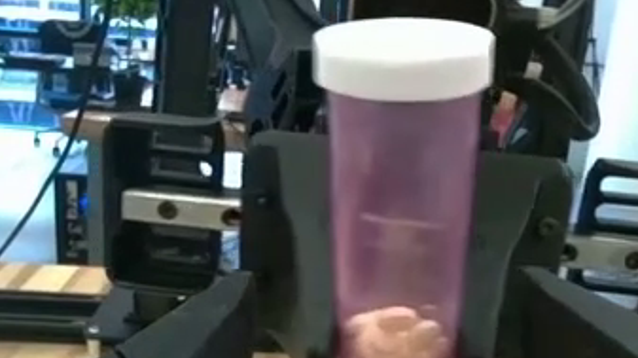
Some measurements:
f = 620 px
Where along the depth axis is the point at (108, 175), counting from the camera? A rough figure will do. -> Around 19 centimetres
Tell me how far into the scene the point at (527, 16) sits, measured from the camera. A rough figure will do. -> Around 19 centimetres
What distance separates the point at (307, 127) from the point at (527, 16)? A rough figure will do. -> Around 13 centimetres
